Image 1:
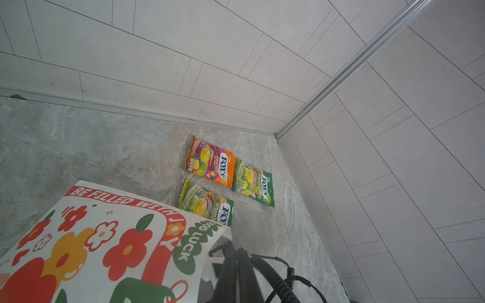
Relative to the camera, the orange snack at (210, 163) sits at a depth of 21 inches.
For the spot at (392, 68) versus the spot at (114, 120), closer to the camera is the spot at (114, 120).
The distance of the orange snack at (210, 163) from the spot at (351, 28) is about 23 inches.
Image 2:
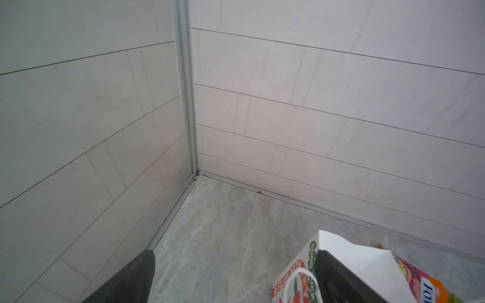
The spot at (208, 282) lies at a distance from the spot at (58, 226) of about 13 inches.
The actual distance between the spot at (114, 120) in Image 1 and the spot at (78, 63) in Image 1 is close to 5 inches.
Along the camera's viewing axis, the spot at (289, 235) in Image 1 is 23 inches out.
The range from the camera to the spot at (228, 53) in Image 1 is 19 inches.
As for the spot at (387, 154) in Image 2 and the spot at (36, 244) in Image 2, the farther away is the spot at (387, 154) in Image 2.
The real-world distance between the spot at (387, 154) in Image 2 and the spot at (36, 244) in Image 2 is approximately 30 inches.
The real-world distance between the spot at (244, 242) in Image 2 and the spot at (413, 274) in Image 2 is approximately 19 inches.
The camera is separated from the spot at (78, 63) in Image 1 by 15 inches.
